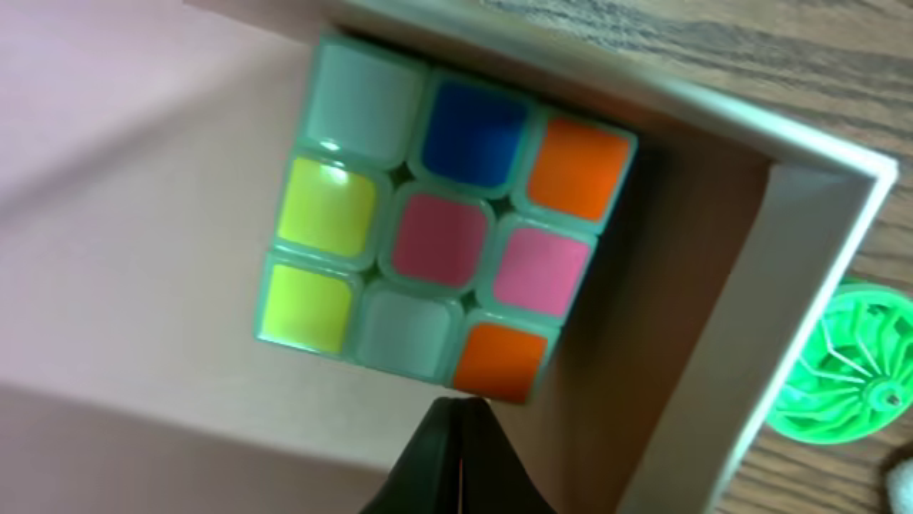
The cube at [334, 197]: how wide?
17 mm
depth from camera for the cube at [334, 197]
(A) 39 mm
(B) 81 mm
B
